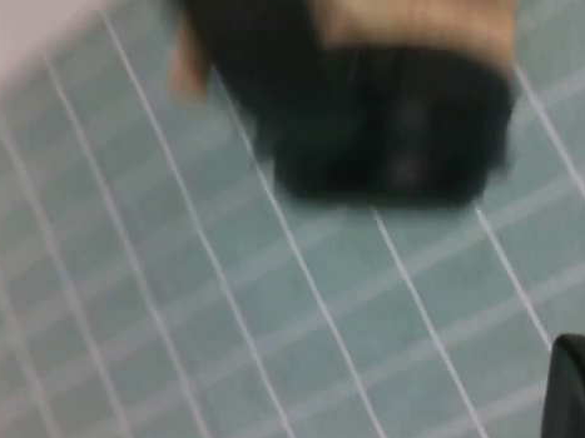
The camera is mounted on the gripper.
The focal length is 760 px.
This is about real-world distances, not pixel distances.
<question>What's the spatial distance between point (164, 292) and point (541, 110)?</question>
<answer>Around 233 millimetres, point to point.</answer>
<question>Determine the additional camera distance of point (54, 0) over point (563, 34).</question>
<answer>87 millimetres behind.</answer>
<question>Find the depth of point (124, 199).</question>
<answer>Around 468 millimetres.</answer>
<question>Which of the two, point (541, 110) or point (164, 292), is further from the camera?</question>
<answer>The farther one is point (164, 292).</answer>
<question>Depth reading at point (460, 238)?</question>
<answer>Looks like 384 millimetres.</answer>
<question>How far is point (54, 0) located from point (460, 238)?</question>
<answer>Roughly 278 millimetres in a straight line.</answer>
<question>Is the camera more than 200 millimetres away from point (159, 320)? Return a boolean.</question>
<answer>true</answer>
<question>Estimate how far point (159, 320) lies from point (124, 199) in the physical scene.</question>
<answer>About 78 millimetres apart.</answer>
